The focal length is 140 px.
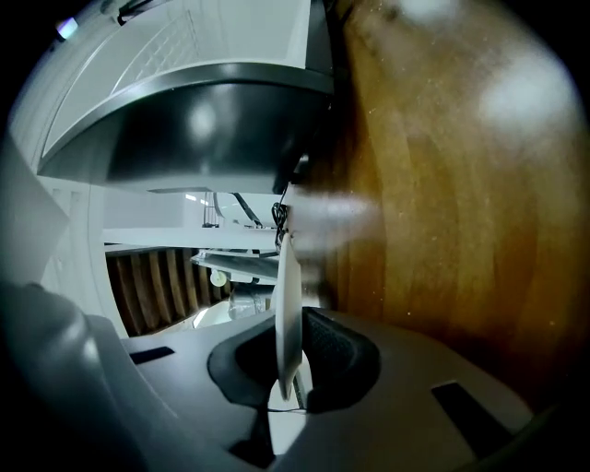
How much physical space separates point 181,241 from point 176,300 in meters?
2.03

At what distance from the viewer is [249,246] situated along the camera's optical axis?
129.1 centimetres

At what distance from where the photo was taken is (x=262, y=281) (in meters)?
2.31

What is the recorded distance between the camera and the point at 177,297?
7.163ft

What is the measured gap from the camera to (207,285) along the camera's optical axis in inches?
111.17

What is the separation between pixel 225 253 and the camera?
3.889 feet

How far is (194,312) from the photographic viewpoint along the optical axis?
2498 mm

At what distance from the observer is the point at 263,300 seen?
2404mm

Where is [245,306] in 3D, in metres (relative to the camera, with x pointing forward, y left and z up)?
(2.359, 0.932, -1.201)

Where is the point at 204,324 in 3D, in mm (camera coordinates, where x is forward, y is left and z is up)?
(3238, 2647, -2376)

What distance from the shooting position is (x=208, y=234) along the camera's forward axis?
1202 millimetres

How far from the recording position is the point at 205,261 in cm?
107.1

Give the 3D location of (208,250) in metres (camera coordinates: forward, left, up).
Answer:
(1.155, 0.801, -0.079)
